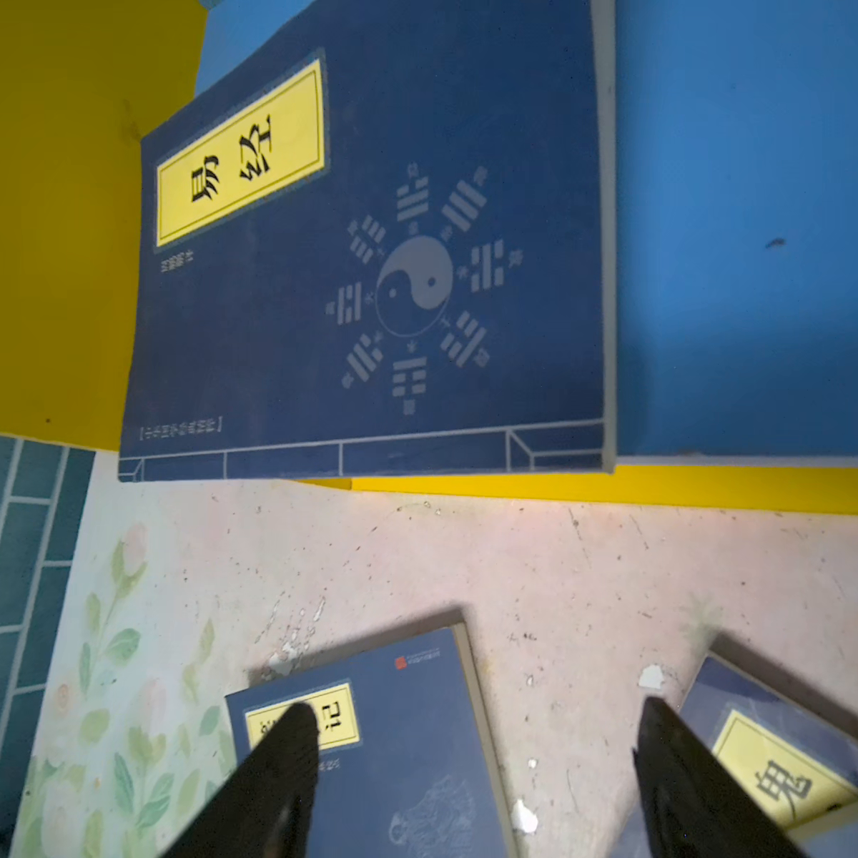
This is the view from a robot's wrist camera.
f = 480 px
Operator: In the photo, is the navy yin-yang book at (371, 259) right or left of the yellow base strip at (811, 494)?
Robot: left
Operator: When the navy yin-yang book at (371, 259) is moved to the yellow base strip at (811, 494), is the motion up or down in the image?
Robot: down
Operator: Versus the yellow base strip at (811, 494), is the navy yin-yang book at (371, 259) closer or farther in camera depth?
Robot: closer
